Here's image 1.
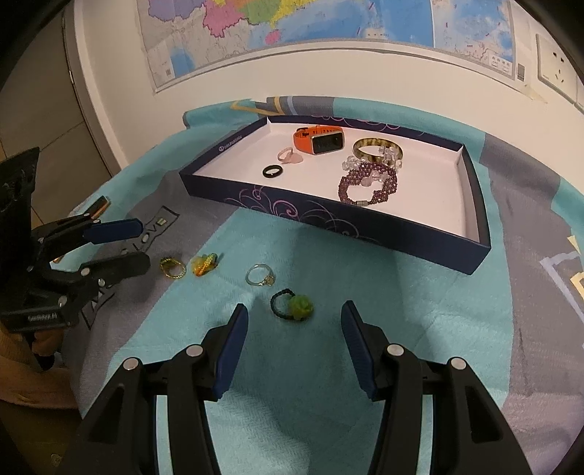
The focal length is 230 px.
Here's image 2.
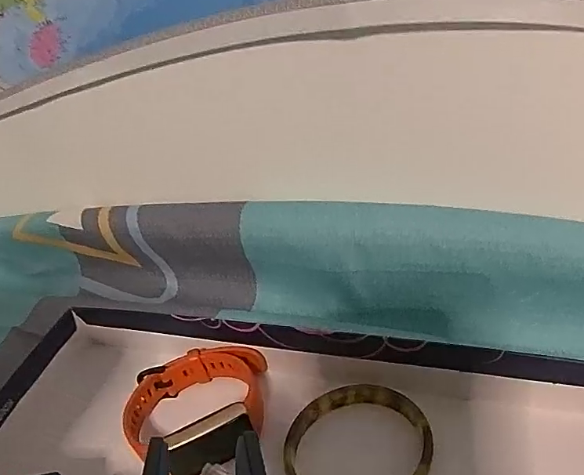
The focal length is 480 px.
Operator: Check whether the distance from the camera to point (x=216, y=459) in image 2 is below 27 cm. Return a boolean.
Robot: true
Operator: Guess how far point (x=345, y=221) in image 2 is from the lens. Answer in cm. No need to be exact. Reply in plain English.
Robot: The range from the camera to point (x=345, y=221) in image 2 is 26 cm.
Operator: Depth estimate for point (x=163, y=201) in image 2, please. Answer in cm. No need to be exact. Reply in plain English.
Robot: The estimated depth of point (x=163, y=201) in image 2 from the camera is 32 cm.
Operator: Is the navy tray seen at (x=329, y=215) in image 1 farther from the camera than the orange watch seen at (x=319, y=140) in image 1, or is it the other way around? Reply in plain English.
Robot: Of the navy tray seen at (x=329, y=215) in image 1 and the orange watch seen at (x=319, y=140) in image 1, the more distant from the viewpoint is the orange watch.
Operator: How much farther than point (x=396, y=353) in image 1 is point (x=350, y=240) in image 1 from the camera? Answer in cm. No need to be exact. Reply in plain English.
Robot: The front-to-back separation from point (x=396, y=353) in image 1 back to point (x=350, y=240) in image 1 is 9 cm.
